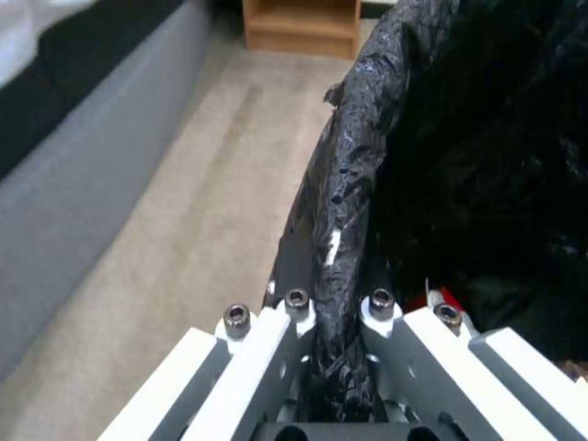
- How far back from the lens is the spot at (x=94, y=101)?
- 55.5 cm
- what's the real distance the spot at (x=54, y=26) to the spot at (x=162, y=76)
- 29.0 cm
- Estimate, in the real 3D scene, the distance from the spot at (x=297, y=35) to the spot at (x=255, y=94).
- 26.8 cm
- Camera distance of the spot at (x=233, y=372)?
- 7.1 cm
